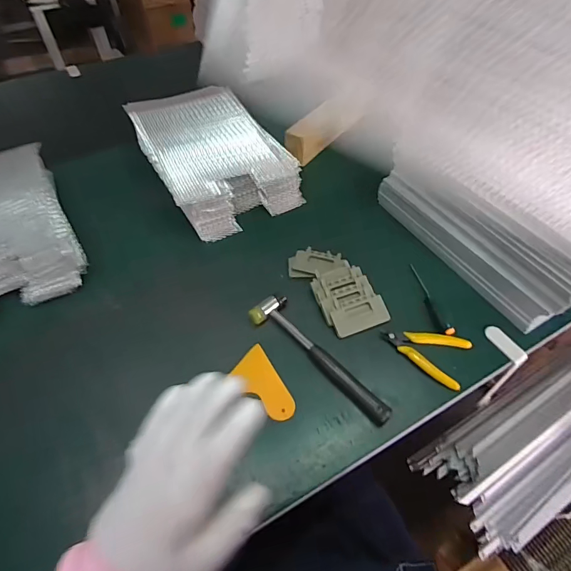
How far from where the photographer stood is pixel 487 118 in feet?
1.673

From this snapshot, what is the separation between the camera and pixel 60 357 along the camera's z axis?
0.540 metres

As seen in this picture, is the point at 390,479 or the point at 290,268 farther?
the point at 390,479

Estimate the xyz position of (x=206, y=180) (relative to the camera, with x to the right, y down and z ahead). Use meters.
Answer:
(-0.131, -0.176, 0.668)

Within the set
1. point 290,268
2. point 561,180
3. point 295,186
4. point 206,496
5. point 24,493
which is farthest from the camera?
point 295,186

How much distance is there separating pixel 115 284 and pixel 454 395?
1.723 ft

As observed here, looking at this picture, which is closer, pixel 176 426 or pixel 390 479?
pixel 176 426

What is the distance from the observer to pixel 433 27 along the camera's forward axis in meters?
0.510

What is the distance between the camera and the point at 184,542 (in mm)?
243

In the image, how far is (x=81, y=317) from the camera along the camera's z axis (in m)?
0.590

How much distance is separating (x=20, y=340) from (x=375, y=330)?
0.501 m

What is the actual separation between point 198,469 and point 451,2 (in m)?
0.578

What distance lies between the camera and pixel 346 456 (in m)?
0.486

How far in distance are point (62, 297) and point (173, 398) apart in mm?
417

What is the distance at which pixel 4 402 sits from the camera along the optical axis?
0.485 metres

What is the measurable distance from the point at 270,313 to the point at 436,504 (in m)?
0.514

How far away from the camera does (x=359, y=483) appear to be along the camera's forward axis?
54.8 centimetres

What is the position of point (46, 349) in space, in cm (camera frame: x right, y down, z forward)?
(-32.8, 8.7, 54.9)

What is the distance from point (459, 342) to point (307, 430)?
0.251 meters

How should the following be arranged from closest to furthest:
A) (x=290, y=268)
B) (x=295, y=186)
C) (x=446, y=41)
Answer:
(x=446, y=41), (x=290, y=268), (x=295, y=186)

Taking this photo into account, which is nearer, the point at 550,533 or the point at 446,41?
the point at 446,41

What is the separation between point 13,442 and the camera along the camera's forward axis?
1.519 ft

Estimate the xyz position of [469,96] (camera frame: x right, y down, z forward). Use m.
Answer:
(0.237, -0.244, 0.516)
